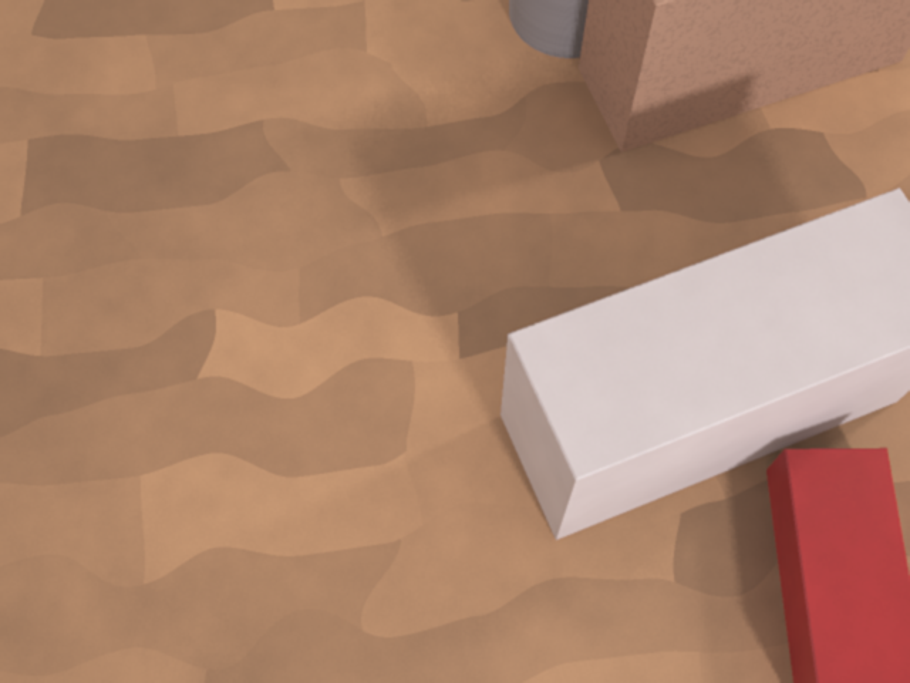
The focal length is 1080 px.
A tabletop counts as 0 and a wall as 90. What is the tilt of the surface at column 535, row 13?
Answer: 90 deg
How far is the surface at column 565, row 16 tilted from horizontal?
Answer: 90 deg
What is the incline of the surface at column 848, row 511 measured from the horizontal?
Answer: 0 deg
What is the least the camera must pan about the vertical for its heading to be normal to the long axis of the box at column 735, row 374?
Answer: 22 deg
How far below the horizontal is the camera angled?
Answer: 66 deg
